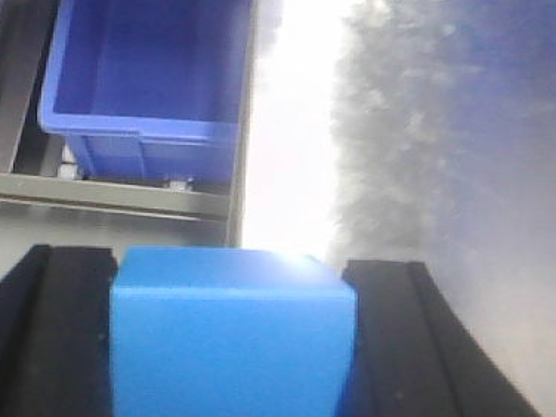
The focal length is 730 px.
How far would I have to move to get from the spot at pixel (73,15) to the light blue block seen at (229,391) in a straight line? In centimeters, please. Close to 77.5 centimeters.
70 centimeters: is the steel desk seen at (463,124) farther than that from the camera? no
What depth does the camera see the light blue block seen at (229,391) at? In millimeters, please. Estimated at 101 millimeters.
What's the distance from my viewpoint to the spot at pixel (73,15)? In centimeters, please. Somewhere near 80.1 centimeters.
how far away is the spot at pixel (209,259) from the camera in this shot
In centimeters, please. Its depth is about 11.3 centimeters.
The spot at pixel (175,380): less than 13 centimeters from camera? yes
